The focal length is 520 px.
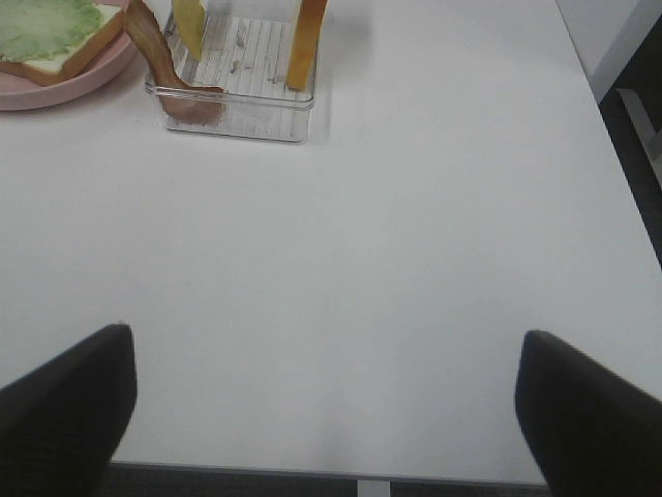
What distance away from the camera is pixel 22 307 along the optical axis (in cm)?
34.2

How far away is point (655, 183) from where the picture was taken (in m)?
1.38

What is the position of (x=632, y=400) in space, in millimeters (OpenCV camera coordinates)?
(51, 29, 88)

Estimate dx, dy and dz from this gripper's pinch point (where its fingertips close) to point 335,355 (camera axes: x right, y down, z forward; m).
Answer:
(0.003, 0.053, 0.224)

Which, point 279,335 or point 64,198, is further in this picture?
point 64,198

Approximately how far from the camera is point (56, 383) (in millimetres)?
87

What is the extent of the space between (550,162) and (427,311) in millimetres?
198

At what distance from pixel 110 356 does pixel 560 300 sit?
1.159ft

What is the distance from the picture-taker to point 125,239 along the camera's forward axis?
0.38 metres

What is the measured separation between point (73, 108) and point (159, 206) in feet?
0.43

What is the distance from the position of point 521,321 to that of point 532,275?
4.1cm

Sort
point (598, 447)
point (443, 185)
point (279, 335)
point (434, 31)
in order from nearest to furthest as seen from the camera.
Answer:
point (598, 447) → point (279, 335) → point (443, 185) → point (434, 31)

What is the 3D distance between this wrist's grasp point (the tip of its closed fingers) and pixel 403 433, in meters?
0.23

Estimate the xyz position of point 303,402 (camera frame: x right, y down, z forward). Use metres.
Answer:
(-0.017, 0.108, 0.325)

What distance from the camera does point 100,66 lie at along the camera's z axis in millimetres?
432

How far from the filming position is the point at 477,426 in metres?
0.33

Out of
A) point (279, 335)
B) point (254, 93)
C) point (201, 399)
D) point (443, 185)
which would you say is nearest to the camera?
point (201, 399)

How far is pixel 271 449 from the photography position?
308 mm

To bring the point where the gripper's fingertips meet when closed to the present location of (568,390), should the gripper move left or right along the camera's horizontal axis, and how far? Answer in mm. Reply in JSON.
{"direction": "right", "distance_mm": 46}

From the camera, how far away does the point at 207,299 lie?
357 mm

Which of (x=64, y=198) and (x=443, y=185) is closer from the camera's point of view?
(x=64, y=198)

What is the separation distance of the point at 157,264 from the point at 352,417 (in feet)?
0.56

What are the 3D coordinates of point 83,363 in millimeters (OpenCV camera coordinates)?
(-45, 24, 95)

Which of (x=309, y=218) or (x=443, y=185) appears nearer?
(x=309, y=218)

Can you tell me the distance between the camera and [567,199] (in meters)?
0.44

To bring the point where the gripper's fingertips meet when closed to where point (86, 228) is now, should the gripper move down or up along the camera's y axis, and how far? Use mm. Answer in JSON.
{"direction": "up", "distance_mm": 32}

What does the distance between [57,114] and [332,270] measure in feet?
0.89
